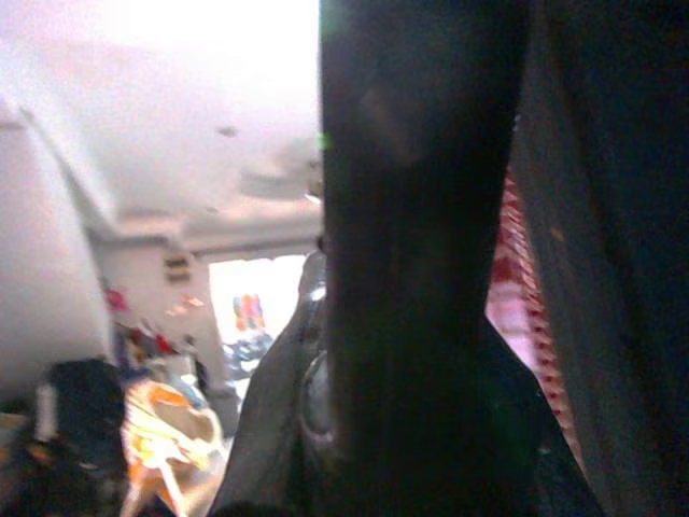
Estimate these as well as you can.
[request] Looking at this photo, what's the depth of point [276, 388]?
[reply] ~0.063 m.
